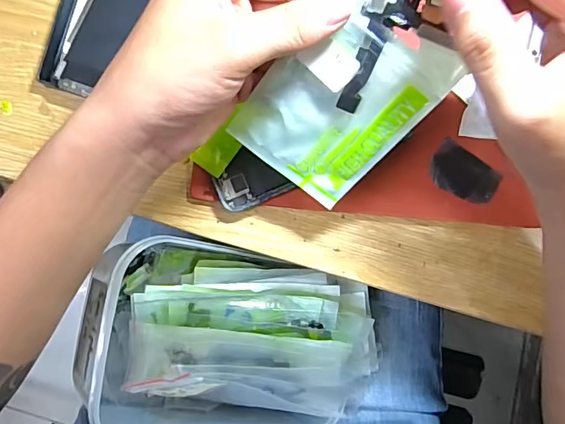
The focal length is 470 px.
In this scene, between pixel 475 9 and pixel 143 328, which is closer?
pixel 475 9

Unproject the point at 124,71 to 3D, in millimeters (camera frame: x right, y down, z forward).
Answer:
(-70, -63, 209)

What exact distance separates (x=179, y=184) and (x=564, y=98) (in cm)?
24.8

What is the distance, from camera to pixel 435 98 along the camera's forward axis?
0.836 ft

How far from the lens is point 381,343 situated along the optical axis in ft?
1.40

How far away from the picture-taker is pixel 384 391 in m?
0.42

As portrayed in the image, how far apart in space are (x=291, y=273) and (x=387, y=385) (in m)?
0.14

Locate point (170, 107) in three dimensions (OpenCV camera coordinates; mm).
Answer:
(-51, -48, 213)

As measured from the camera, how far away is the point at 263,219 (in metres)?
0.34

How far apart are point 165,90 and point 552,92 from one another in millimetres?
165

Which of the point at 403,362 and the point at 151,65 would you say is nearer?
the point at 151,65

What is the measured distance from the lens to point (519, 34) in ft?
0.65

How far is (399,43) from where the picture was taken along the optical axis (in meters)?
0.24

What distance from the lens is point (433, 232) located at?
33.8cm

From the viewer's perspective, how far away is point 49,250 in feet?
0.78

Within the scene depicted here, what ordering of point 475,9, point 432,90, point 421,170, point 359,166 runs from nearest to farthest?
point 475,9
point 432,90
point 359,166
point 421,170

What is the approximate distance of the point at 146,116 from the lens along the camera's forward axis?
0.700 feet

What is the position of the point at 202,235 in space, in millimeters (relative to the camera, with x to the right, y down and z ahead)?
(-59, 17, 344)

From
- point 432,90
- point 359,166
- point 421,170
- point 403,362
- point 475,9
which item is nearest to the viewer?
point 475,9

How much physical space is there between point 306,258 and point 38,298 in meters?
0.17

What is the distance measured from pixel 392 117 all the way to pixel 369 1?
6.3cm

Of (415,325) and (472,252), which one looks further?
(415,325)

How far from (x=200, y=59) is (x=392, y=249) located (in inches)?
7.86
